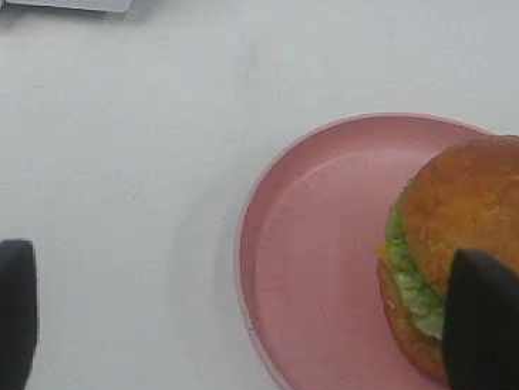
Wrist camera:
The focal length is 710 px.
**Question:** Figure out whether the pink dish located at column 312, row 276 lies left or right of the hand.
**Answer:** right

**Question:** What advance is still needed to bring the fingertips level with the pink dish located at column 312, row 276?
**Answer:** about 23.2 cm

